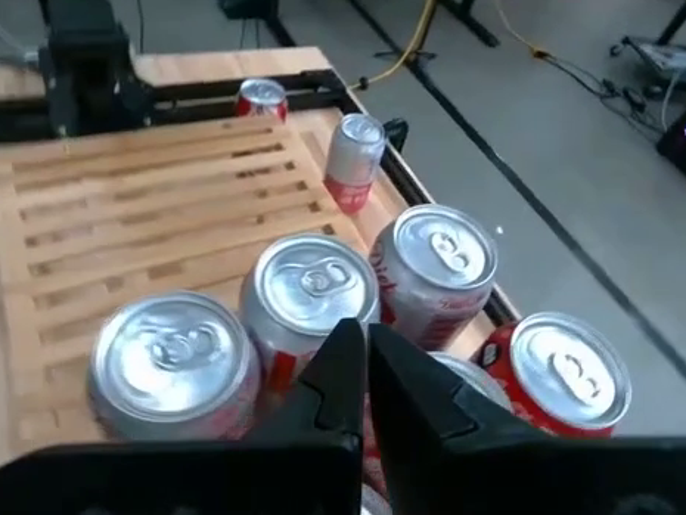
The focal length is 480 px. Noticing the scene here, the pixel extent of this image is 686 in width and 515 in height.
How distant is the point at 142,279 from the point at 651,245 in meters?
2.358

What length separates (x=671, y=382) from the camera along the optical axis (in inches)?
66.21

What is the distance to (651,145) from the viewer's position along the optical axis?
8.845ft

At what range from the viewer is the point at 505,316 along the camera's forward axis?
1.909 ft

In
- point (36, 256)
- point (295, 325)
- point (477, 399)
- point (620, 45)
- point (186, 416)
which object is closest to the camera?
point (477, 399)

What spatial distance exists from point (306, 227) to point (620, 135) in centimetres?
286.5

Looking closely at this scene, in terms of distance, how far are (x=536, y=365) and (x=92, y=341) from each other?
0.843 ft

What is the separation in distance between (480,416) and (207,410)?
12.5cm

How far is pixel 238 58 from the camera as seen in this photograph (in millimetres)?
825

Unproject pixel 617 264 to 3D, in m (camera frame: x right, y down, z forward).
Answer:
(1.141, 0.031, 2.009)

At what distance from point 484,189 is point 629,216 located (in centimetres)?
71.9

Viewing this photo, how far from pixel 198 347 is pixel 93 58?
1.740 ft

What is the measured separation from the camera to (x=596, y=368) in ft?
0.766

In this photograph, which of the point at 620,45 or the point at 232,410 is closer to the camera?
the point at 232,410

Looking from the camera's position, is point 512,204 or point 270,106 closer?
point 270,106

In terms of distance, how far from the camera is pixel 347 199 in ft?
2.048

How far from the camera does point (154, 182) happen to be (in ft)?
1.271

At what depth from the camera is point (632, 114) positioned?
2867 millimetres

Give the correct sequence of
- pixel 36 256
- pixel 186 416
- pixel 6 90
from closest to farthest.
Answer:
pixel 186 416 < pixel 36 256 < pixel 6 90

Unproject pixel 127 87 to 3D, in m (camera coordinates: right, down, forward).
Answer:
(-0.295, -0.232, 0.642)

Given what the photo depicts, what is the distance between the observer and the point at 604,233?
2.122 meters

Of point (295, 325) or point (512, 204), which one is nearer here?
point (295, 325)

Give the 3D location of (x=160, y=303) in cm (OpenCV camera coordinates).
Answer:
(-7.2, 1.8, 18.5)
